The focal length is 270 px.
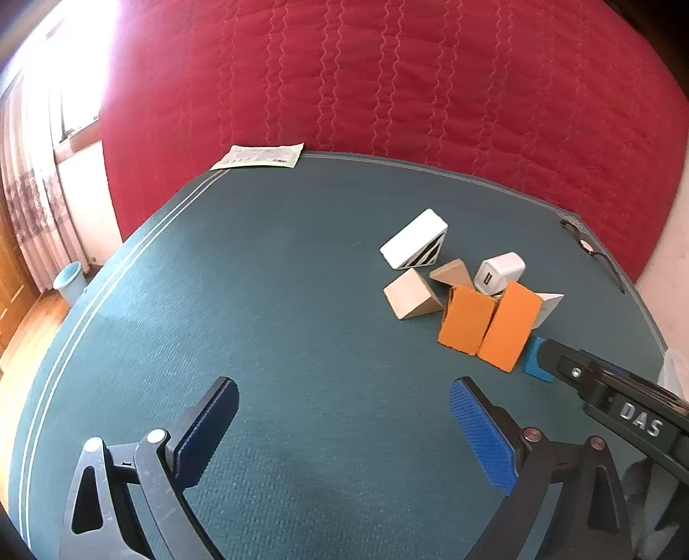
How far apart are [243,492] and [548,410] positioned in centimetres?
19.4

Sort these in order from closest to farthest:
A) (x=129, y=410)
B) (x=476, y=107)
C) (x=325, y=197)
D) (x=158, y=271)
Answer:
(x=129, y=410)
(x=158, y=271)
(x=325, y=197)
(x=476, y=107)

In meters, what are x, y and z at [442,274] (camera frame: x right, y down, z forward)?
(0.071, -0.020, 0.186)

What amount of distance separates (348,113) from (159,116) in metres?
0.42

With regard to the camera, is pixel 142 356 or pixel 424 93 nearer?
pixel 142 356

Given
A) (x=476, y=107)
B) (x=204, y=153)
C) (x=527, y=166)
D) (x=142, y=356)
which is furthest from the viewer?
(x=204, y=153)

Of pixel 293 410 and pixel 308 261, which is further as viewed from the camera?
pixel 308 261

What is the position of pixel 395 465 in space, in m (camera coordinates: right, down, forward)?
(0.025, 0.083, 0.114)

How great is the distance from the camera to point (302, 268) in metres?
0.21

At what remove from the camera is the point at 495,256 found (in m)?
0.25

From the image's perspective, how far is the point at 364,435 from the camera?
4.95 inches

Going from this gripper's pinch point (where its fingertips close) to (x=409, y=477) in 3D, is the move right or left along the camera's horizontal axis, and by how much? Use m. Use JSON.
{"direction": "right", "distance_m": 0.033}

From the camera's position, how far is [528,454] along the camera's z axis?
0.181ft

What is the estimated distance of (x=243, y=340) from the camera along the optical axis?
160 mm

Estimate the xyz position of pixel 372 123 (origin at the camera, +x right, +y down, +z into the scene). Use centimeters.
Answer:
(4.7, -31.5, 39.1)

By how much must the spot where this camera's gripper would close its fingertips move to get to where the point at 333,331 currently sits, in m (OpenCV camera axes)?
(-0.008, -0.016, 0.040)

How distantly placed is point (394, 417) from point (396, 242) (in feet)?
0.48

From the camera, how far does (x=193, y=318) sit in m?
0.17

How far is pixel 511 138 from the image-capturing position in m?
0.36

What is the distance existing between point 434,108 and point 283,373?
477 mm

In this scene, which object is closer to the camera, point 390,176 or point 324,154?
point 390,176

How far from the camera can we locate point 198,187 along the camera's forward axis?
314 mm

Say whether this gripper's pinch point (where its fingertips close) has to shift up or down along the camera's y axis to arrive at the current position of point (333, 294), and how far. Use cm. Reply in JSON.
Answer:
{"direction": "up", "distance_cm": 4.0}

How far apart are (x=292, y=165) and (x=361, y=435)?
38.6cm

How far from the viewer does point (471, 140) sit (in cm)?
38.5

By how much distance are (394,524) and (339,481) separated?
0.04m

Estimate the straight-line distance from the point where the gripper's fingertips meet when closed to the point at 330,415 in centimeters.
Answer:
2.7
